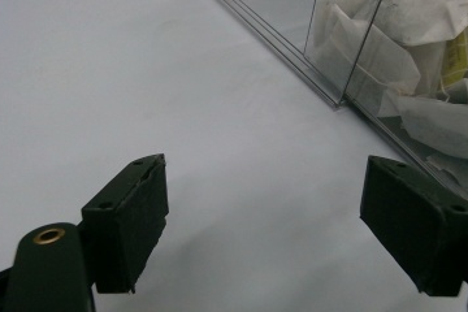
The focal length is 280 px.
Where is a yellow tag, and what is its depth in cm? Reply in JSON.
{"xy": [455, 57], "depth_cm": 10.8}
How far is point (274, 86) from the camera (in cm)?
17.5
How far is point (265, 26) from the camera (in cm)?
21.4
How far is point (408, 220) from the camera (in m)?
0.07
